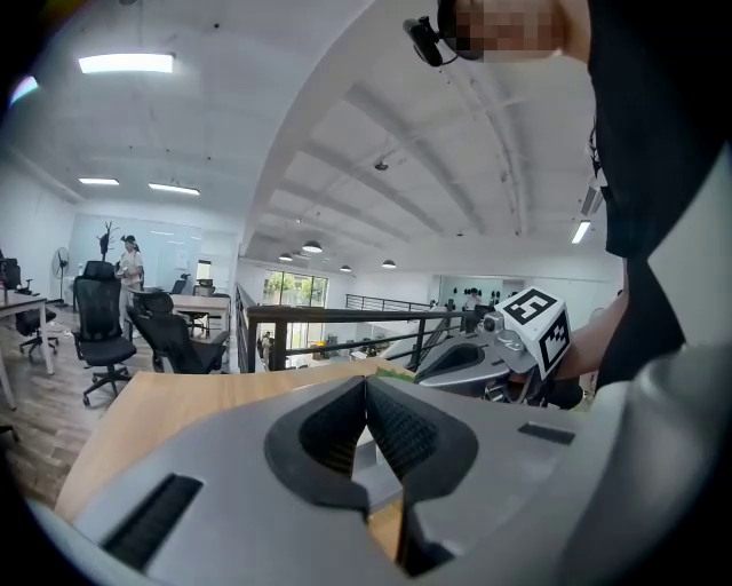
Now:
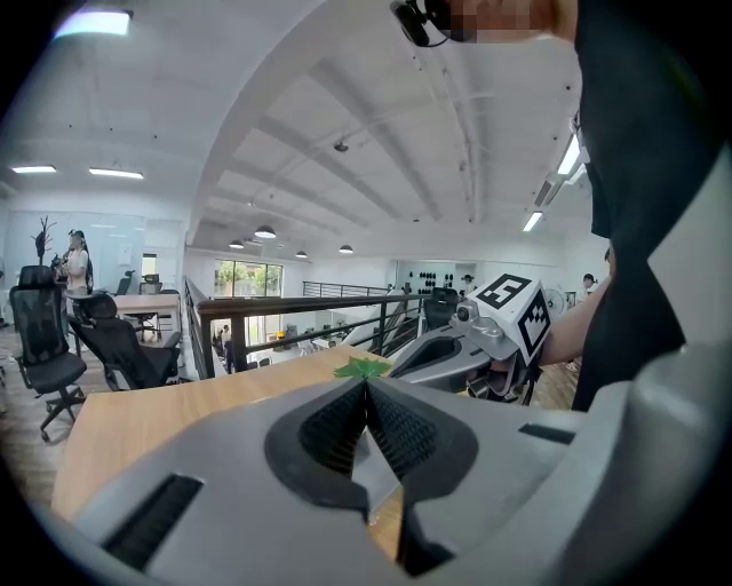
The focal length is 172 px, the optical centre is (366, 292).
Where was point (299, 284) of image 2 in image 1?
[342, 296]
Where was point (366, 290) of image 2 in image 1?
[407, 305]
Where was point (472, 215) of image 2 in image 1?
[519, 228]
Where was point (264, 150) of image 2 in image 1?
[310, 171]
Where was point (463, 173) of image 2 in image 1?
[506, 184]
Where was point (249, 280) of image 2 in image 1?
[296, 291]
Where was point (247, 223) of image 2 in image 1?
[296, 238]
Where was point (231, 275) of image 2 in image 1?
[280, 284]
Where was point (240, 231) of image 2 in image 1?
[290, 245]
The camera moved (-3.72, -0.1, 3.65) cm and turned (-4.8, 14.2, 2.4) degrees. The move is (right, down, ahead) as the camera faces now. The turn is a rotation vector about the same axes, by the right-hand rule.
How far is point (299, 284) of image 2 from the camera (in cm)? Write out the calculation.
Match in image 1: (342, 296)
Lens distortion: small
Without the rotation = (342, 296) rotated by (4.8, -14.2, -2.4) degrees = (296, 283)
Disparity in x = 296 − 299 = -3 px, too small to triangulate
Depth by eye ≈ 697.3 cm
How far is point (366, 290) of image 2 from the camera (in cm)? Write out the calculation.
Match in image 1: (407, 305)
Lens distortion: small
Without the rotation = (407, 305) rotated by (4.8, -14.2, -2.4) degrees = (364, 290)
Disparity in x = 364 − 366 = -2 px, too small to triangulate
Depth by eye ≈ 654.3 cm
